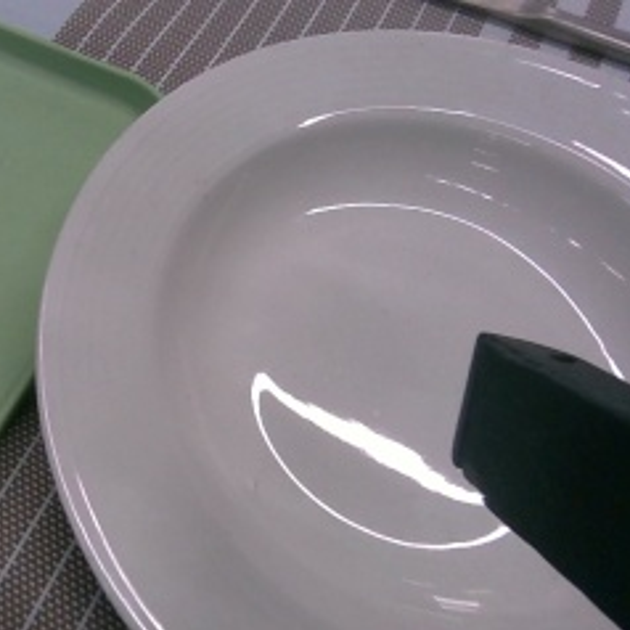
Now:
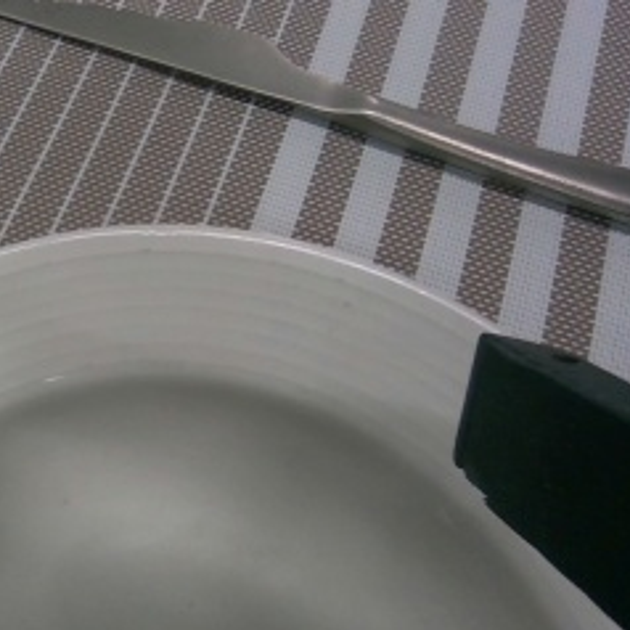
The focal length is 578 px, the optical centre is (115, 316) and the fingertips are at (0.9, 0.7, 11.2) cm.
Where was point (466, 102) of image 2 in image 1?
[621, 16]
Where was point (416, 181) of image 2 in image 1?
[581, 64]
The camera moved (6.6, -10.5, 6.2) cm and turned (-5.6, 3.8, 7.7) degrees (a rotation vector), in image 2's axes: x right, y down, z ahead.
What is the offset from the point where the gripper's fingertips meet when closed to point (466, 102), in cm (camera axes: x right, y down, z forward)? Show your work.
Match in image 1: (621, 16)
Lens distortion: small
With the camera's turn undone = (621, 16) rotated by (5.6, -3.8, -7.7) degrees = (538, -106)
Disparity in y = -106 − 102 = -208 px
Pixels from centre = -106 − 316 = -422 px
Depth = (focal length × move down − pixels from centre × move ahead) / disparity = (578 × (-10.5) − (-422) × 6.2) / (-208) = (-6069 − (-2616.4)) / (-208) = -3452.6 / (-208) = 16.6 cm
Right of the camera = (x − centre x) × depth / focal length = (466 − 115) × 16.6 / 578 = 10.1 cm
Down from the camera = (y − centre y) × depth / focal length = (102 − 316) × 16.6 / 578 = -6.1 cm
From the fingertips = (right, down, depth) − fingertips = (10.1, -6.1, 16.6) − (0.9, 0.7, 11.2) = (9.2, -6.8, 5.4) cm
Is that point where the fingertips would close? no
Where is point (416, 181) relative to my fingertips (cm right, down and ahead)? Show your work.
Match in image 1: (581, 64)
Lens distortion: small
With the camera's turn undone = (581, 64) rotated by (5.6, -3.8, -7.7) degrees = (502, -51)
Disparity in y = -51 − 181 = -232 px
Pixels from centre = -51 − 316 = -367 px
Depth = (focal length × move down − pixels from centre × move ahead) / disparity = (578 × (-10.5) − (-367) × 6.2) / (-232) = (-6069 − (-2275.4)) / (-232) = -3793.6 / (-232) = 16.4 cm
Right of the camera = (x − centre x) × depth / focal length = (416 − 115) × 16.4 / 578 = 8.5 cm
Down from the camera = (y − centre y) × depth / focal length = (181 − 316) × 16.4 / 578 = -3.8 cm
From the fingertips = (right, down, depth) − fingertips = (8.5, -3.8, 16.4) − (0.9, 0.7, 11.2) = (7.6, -4.5, 5.2) cm
Is that point where the fingertips would close? no
